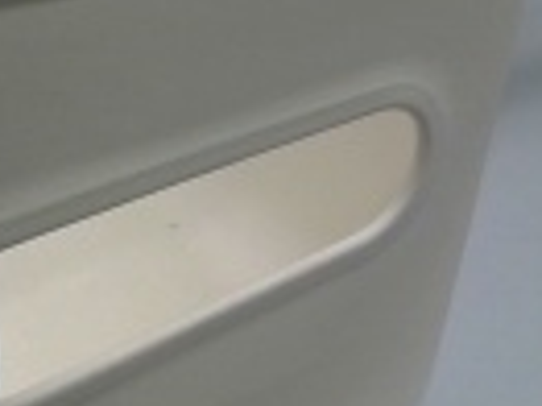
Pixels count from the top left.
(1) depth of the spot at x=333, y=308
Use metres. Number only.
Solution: 0.169
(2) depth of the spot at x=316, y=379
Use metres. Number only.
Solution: 0.179
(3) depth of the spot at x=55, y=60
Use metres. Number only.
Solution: 0.105
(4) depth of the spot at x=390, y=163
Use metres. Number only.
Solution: 0.225
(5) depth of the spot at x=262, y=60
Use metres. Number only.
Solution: 0.125
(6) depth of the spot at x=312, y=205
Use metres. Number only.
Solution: 0.262
